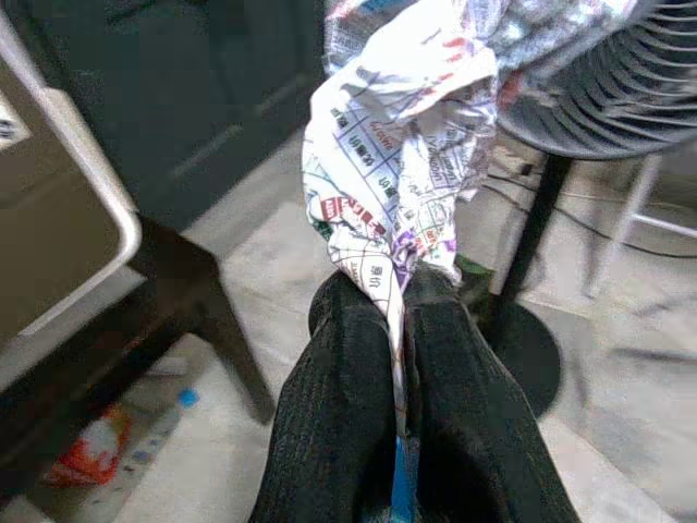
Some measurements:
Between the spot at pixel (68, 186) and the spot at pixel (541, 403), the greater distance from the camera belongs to the spot at pixel (541, 403).
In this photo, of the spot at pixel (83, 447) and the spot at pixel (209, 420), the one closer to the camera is the spot at pixel (83, 447).
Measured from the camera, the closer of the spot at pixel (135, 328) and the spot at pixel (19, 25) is the spot at pixel (135, 328).
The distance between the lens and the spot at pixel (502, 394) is 0.061 m.
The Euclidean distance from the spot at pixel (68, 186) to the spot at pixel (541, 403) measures 0.769 m.
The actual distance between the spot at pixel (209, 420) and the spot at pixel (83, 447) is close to 0.201 m.
